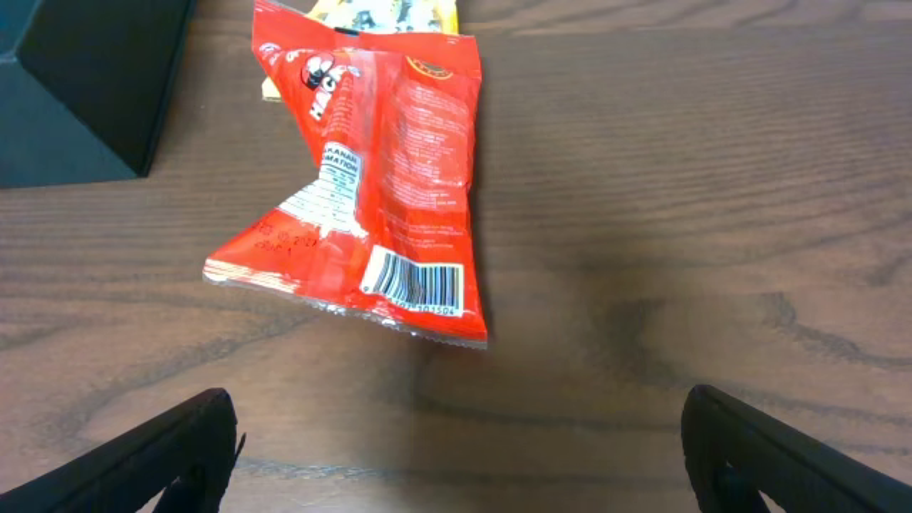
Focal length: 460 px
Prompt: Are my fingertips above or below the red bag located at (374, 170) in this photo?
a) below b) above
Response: a) below

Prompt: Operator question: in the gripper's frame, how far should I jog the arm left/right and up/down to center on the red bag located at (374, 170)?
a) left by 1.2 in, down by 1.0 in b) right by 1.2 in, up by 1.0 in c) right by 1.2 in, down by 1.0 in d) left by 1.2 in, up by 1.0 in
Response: d) left by 1.2 in, up by 1.0 in

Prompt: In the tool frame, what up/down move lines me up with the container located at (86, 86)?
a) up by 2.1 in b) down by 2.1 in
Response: a) up by 2.1 in

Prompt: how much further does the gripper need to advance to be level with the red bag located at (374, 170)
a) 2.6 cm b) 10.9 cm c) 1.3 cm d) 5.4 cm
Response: b) 10.9 cm

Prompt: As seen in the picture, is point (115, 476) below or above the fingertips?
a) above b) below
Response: b) below

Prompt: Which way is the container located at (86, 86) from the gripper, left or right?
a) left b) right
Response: a) left

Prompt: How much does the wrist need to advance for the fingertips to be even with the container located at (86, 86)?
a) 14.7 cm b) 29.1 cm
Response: a) 14.7 cm

